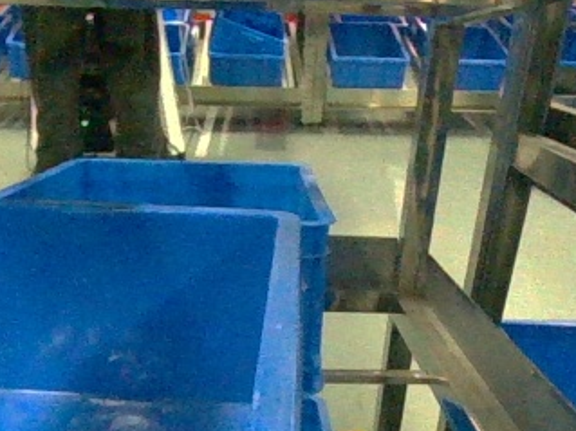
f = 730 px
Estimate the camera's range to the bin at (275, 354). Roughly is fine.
0.31 m.
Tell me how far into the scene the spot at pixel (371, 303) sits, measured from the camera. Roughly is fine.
0.98 m.
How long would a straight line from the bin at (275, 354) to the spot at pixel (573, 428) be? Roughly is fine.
0.35 m.
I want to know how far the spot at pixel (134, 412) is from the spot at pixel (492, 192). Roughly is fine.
0.58 m.
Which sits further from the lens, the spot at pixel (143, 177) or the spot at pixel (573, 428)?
The spot at pixel (143, 177).
